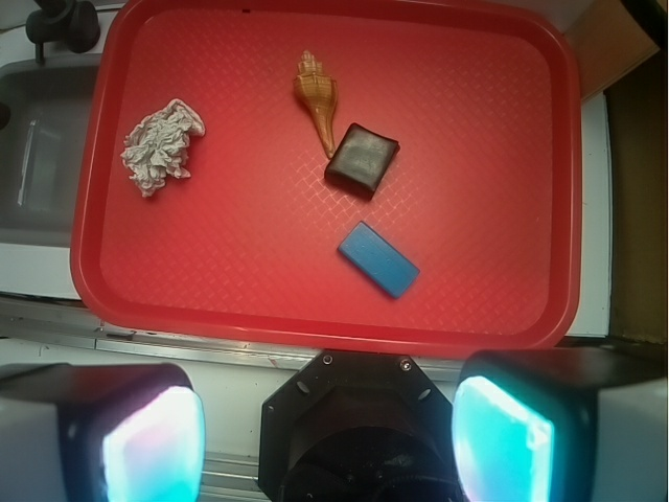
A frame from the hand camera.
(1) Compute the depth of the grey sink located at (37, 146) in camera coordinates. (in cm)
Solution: about 31 cm
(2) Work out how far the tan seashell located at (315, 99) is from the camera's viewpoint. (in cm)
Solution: about 28 cm
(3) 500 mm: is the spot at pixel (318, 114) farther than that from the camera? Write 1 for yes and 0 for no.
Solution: 0
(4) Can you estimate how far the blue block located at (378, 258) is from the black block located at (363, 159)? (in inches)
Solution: about 3 in
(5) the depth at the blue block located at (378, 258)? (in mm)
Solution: about 278 mm
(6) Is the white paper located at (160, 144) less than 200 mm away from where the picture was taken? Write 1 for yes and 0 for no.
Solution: 0
